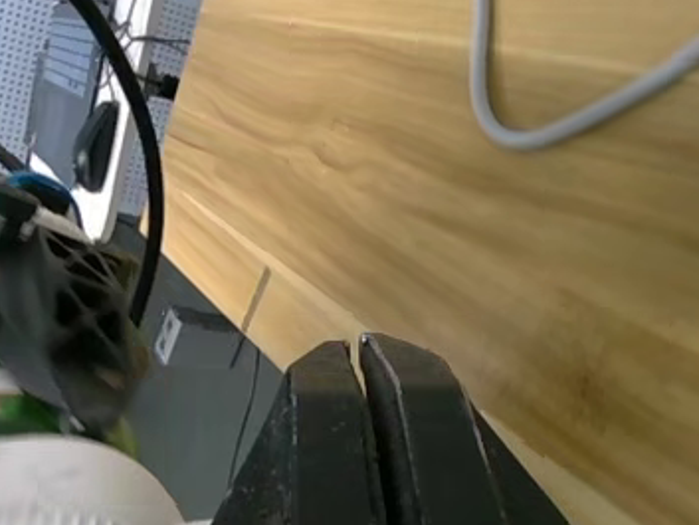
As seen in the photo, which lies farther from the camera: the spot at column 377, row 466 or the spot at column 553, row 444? spot at column 553, row 444
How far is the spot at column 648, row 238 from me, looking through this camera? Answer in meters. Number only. 0.261
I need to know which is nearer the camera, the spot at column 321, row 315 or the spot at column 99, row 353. spot at column 99, row 353
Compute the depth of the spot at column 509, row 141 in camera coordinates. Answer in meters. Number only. 0.315
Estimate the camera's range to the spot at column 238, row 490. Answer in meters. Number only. 0.069
